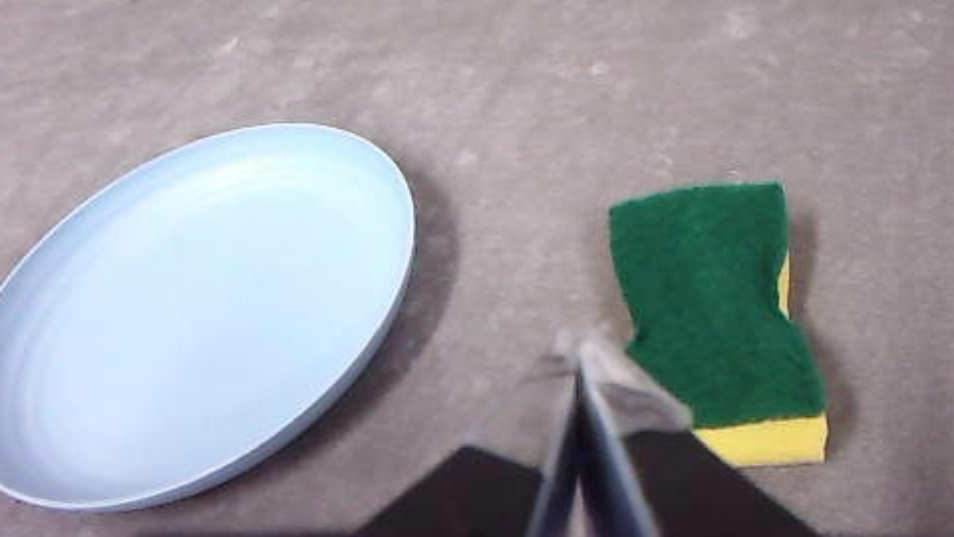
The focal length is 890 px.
### Which side of the frame should the arm head for if it wants to touch the sponge: right or left?
right

### Where should a robot be, left or right of the sponge, to pull it away from the side edge of the picture it's nearest?
left

### Is the plate at (195, 313) closer to the image's right edge than to its left edge?
no

